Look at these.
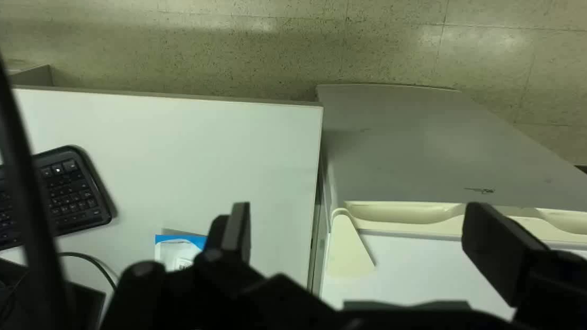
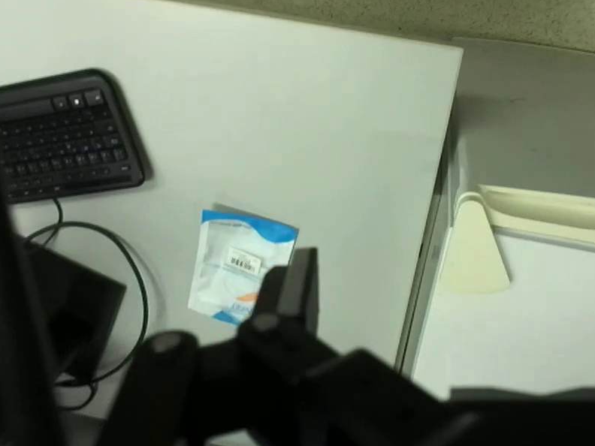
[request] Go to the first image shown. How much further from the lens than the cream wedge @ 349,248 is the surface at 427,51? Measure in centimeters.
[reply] 67.8 centimeters farther.
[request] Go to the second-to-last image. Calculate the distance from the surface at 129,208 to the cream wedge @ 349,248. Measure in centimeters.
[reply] It comes to 43.0 centimeters.
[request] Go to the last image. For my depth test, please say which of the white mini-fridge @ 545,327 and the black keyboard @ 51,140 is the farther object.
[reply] The black keyboard sits farther back.
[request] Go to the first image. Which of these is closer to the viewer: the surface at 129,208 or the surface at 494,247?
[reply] The surface at 494,247, I think.
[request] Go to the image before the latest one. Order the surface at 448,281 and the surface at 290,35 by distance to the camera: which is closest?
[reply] Closer: the surface at 448,281
